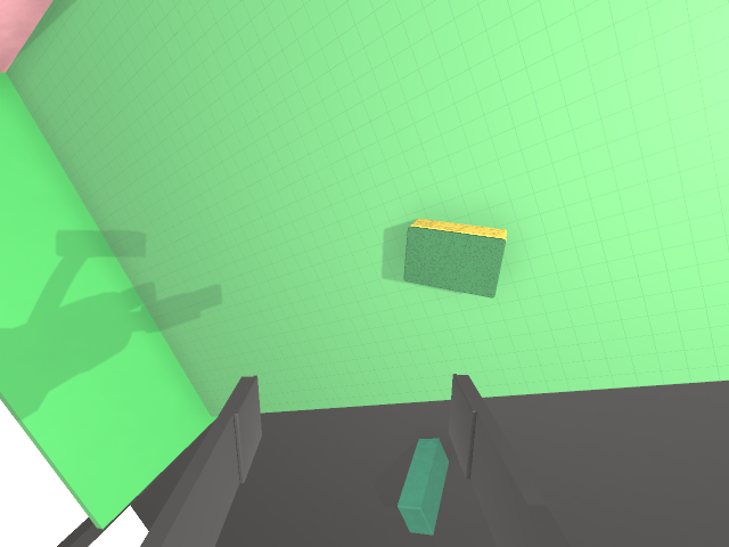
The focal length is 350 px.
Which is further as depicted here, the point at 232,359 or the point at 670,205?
the point at 232,359

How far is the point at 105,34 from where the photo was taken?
0.479 m

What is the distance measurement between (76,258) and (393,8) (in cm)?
63.5

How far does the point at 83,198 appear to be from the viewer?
24.89 inches

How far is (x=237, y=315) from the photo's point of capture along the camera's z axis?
0.590 meters

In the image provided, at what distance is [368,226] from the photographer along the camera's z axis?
0.435 metres

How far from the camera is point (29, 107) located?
1.957 ft

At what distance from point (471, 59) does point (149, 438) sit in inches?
30.08

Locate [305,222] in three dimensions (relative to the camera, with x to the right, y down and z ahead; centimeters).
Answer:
(-7.9, -6.8, 46.9)

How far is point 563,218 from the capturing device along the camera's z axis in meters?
0.349

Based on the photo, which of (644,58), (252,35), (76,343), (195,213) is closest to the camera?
(644,58)

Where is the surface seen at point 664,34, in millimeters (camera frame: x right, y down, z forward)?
(236, -187, 275)

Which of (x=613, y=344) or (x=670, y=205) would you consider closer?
(x=670, y=205)

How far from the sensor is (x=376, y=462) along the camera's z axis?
1.991 m

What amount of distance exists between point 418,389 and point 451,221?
0.249 meters

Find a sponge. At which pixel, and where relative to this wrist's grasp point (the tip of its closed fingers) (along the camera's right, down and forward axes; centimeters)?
(455, 256), offset (9.7, -6.0, 25.3)

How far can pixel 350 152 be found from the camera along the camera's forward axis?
408mm

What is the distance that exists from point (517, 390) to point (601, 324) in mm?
130
